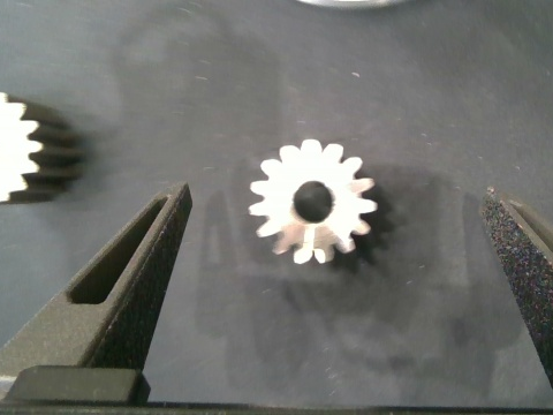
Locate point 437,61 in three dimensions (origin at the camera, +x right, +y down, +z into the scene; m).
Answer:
(0.066, -0.060, 0.148)

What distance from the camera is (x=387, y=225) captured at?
0.152m

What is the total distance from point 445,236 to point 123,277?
0.121m

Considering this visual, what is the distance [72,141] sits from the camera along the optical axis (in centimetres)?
16.7

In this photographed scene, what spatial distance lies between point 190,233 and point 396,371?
0.344 ft

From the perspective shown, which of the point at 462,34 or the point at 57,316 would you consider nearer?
the point at 57,316

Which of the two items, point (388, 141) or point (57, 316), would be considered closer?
point (57, 316)

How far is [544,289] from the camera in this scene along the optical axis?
3.36 inches

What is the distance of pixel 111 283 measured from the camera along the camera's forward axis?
9.1cm

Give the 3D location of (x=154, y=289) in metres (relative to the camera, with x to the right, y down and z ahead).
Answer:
(-0.031, 0.021, 0.098)

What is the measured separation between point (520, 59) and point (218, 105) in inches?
4.93

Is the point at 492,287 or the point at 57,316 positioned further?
the point at 492,287

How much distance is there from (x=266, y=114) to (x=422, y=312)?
0.345ft

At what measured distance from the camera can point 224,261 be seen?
16.1 cm

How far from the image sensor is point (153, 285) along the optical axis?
0.097 meters

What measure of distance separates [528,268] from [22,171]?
170 millimetres

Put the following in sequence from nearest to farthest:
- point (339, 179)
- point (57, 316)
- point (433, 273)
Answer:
point (57, 316), point (339, 179), point (433, 273)

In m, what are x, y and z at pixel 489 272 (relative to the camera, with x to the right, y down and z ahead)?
(0.088, 0.027, 0.147)

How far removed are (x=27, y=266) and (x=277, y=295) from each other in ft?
0.367

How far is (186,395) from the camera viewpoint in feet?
0.541

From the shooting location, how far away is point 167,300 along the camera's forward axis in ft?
0.541

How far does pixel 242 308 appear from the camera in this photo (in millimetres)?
161

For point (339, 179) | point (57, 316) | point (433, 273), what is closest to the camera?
point (57, 316)
